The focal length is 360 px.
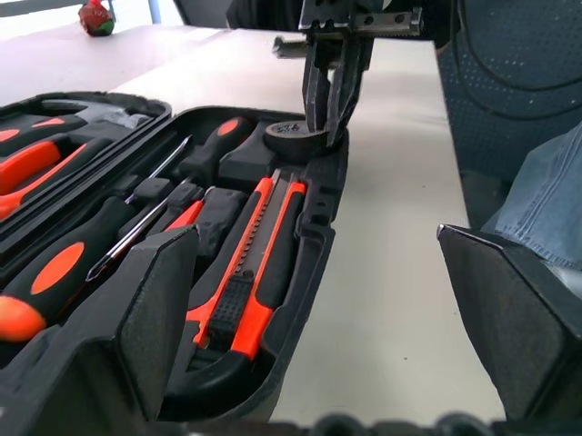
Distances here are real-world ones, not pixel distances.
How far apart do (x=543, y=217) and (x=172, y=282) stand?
33.08 inches

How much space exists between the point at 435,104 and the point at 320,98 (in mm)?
201

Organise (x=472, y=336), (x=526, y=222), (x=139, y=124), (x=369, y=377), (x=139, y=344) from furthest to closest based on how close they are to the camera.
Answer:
1. (x=526, y=222)
2. (x=139, y=124)
3. (x=369, y=377)
4. (x=472, y=336)
5. (x=139, y=344)

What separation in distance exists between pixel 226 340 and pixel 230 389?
0.061ft

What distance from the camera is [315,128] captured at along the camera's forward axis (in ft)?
0.813

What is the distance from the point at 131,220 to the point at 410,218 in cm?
16.1

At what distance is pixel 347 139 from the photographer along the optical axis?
0.251 m

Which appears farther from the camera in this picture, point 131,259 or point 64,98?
point 64,98

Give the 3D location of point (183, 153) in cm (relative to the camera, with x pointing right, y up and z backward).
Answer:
(-7.6, 4.6, -25.2)

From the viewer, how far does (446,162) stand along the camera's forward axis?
0.933 feet

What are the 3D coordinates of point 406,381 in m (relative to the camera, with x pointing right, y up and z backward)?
(0.044, -0.062, -0.137)

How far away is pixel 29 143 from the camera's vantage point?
24.8cm

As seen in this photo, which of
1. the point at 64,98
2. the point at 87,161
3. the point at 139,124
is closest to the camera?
the point at 87,161

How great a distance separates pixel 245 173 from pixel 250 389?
13.4cm

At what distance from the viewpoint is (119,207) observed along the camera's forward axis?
0.618ft

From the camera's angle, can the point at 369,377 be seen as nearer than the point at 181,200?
Yes

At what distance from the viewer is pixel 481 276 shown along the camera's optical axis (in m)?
0.081

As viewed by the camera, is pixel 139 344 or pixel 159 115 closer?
pixel 139 344

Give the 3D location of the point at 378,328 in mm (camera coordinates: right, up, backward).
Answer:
(38, -48, -157)

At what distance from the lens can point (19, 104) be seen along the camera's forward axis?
0.987ft

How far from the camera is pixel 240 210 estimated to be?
0.632ft

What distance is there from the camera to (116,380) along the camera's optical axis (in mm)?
61

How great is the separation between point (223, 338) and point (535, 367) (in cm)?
9.8
